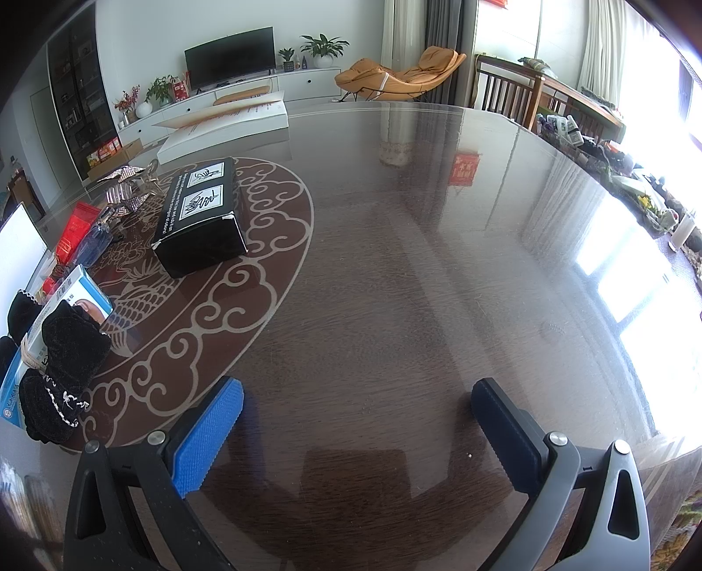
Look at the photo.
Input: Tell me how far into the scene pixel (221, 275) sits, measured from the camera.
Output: ~6.1 inches.
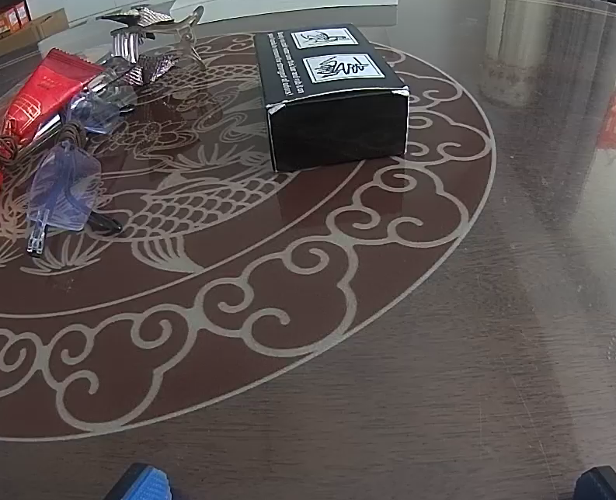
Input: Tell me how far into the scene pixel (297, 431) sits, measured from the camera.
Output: ~4.6 inches.
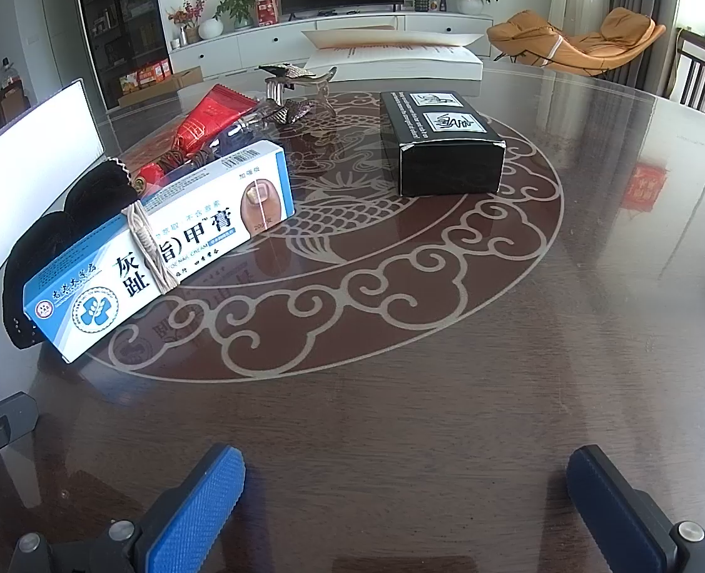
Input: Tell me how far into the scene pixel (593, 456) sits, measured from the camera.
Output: ~3.3 inches.
